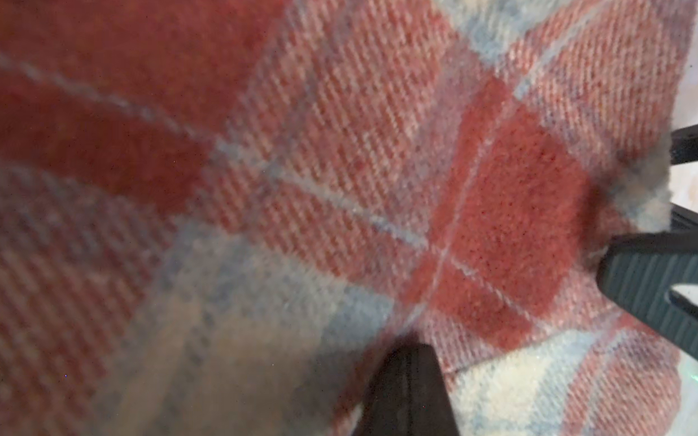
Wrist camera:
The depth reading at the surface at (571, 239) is 0.100m.
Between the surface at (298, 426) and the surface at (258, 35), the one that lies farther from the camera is the surface at (298, 426).
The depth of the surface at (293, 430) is 0.082m.
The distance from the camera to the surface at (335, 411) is 0.086m.
